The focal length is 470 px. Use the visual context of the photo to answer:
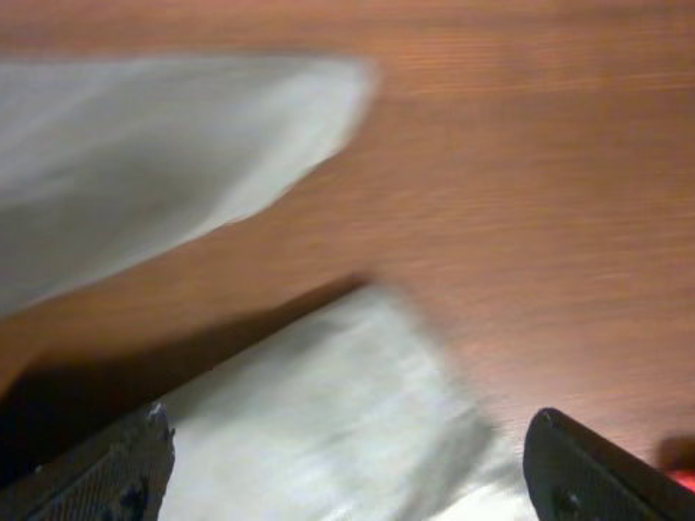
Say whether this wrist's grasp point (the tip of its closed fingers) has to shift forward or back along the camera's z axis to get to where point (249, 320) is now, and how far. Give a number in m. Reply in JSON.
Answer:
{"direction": "forward", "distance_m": 0.139}

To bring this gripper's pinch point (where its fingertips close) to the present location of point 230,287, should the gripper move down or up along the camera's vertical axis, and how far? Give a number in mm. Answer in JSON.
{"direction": "up", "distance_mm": 21}

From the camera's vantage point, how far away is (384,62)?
249 mm

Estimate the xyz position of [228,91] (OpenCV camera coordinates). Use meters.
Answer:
(-0.060, -0.085, 0.236)

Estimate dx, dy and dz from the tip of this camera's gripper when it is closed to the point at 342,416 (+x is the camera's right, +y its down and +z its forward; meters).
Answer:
(-0.002, 0.044, 0.143)

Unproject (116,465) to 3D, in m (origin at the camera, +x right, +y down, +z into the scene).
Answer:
(-0.036, 0.032, 0.073)

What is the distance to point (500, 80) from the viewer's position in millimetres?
259

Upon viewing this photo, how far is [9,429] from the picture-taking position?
0.216 m

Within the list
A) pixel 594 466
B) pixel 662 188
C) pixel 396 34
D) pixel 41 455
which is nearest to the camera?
pixel 594 466

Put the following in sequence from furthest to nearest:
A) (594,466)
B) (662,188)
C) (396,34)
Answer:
1. (662,188)
2. (396,34)
3. (594,466)

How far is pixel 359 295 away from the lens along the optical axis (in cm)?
24.2

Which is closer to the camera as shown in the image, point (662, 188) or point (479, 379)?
point (479, 379)

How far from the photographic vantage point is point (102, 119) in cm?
22.7

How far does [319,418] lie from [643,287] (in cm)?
19.7

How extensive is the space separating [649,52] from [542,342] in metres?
0.183

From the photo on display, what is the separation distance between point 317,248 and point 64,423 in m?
0.146

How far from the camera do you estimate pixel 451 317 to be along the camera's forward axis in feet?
0.816

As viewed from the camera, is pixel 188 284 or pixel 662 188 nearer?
pixel 188 284

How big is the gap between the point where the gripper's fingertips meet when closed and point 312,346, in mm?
144

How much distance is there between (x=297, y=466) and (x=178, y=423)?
6.2cm

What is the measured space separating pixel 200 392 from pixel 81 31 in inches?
7.32

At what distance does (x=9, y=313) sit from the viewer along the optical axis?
8.56 inches

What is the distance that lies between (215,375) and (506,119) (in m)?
0.205

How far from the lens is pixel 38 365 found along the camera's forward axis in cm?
21.9

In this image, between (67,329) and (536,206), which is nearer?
(67,329)

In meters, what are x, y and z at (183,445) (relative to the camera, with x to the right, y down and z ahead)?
(-0.079, 0.089, 0.226)

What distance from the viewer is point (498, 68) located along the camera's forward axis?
0.259m
